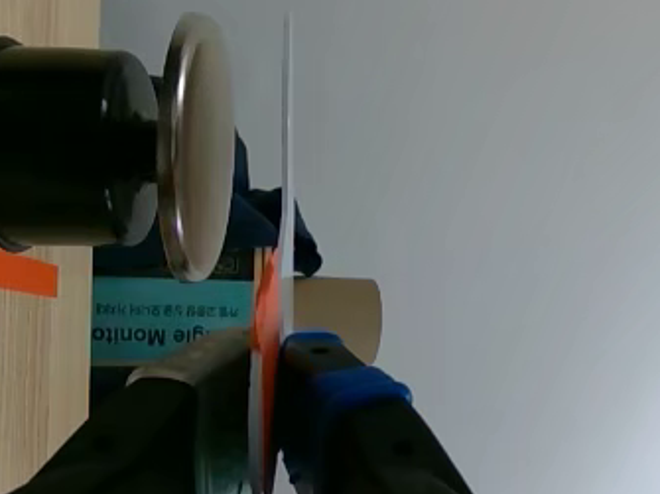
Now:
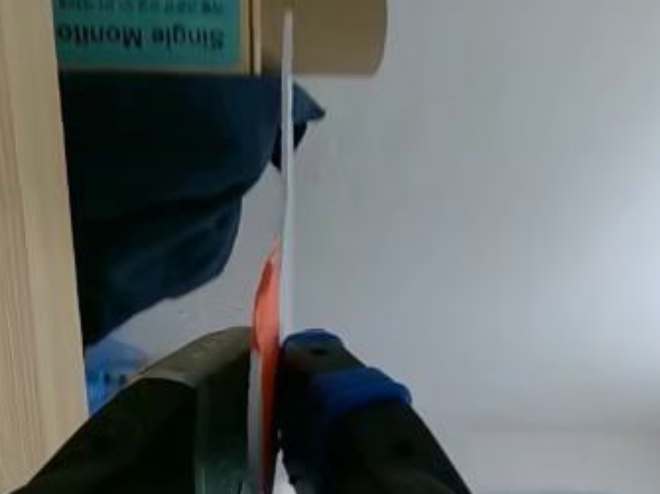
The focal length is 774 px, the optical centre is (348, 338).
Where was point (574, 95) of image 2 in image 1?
[559, 371]
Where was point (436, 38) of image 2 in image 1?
[428, 322]
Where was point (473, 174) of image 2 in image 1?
[469, 443]
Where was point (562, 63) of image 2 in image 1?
[545, 343]
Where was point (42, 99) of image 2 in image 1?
[74, 393]
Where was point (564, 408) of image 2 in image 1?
out of view
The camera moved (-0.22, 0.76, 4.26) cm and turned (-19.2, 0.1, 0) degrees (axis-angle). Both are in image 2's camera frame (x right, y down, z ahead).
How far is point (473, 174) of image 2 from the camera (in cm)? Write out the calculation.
Same point in image 1: (469, 443)
Lens distortion: small
Corrected for the turn = (469, 443) rotated by (19.2, -0.1, 0) degrees = (469, 181)
Shift in y = 181 − 174 = 7 px, too small to triangulate
Depth ≈ 147.2 cm
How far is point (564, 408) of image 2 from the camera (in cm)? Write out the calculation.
Same point in image 1: out of view, so can't triangulate
Depth ≈ 244.3 cm
